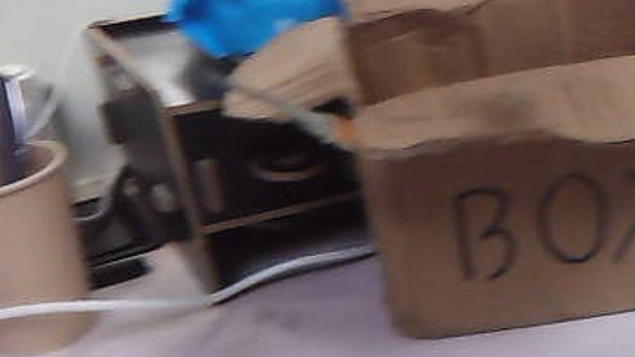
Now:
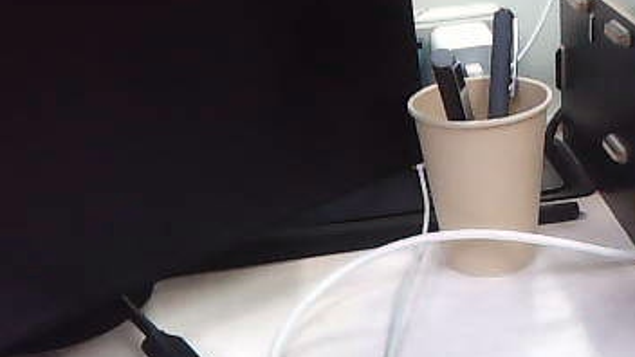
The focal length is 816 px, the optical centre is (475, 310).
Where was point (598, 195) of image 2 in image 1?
[168, 246]
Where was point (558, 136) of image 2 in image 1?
[128, 190]
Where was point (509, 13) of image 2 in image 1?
[1, 78]
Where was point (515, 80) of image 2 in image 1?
[23, 145]
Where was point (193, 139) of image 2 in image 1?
out of view
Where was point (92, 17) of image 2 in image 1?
out of view
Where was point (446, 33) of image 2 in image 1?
out of view
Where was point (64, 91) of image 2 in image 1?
out of view
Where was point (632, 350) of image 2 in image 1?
out of view
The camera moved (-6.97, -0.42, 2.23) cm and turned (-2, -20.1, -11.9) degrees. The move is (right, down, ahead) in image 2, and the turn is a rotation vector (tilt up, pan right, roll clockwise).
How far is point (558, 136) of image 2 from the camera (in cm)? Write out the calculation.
Match in image 1: (128, 190)
Lens distortion: small
With the camera's turn undone = (128, 190) rotated by (2, 20.1, 11.9) degrees = (462, 135)
Parallax in x = 462 - 558 = -96 px
Pixels from centre = 462 - 475 = -13 px
Depth = (focal length * move right - pixels from centre * move ahead) / parallax = (816 * (-6.97) - (-13) * 2.23) / (-96) = (-5687.52 - (-28.99)) / (-96) = -5658.53 / (-96) = 58.9 cm
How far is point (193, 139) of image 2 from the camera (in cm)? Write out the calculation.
Match in image 1: out of view, so can't triangulate
Depth: about 36.2 cm
